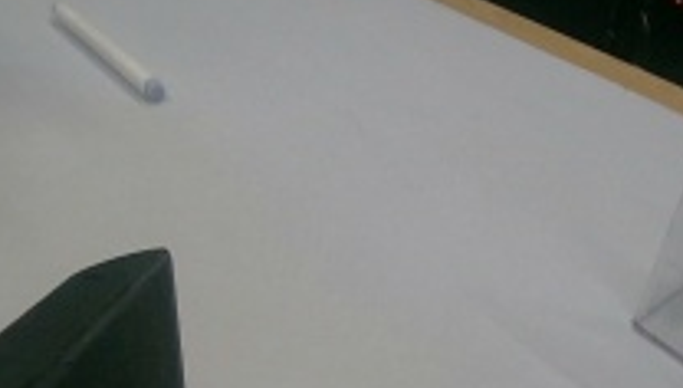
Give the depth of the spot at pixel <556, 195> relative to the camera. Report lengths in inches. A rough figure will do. About 15 in.
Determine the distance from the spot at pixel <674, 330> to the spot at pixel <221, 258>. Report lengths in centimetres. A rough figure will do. About 20 cm.
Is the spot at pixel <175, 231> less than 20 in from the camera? Yes.
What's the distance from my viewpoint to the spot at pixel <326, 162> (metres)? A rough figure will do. About 0.39 m.
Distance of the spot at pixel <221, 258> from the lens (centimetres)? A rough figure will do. About 31 cm.
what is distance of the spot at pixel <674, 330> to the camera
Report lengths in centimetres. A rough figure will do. About 29 cm.
